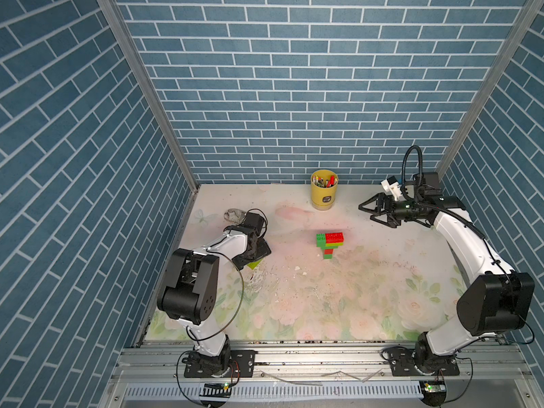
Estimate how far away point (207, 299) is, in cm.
49.4
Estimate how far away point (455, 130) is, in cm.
104.3
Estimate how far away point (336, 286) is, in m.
0.920
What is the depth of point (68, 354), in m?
0.594
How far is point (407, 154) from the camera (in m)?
0.746
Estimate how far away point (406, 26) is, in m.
0.758
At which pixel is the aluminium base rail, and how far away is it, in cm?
(135, 362), 76.5 cm
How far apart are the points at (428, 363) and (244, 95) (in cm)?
104.2
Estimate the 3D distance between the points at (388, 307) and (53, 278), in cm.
92.3
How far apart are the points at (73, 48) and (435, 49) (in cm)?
101.5
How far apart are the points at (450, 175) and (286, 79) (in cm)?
83.5
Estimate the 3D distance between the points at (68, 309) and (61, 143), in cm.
38.9
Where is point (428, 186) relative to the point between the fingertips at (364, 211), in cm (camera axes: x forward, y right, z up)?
-14.4, 13.6, 6.9
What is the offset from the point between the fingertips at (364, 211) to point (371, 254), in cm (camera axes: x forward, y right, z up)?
18.5, 7.2, -17.1
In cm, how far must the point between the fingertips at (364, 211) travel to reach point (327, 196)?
27.1
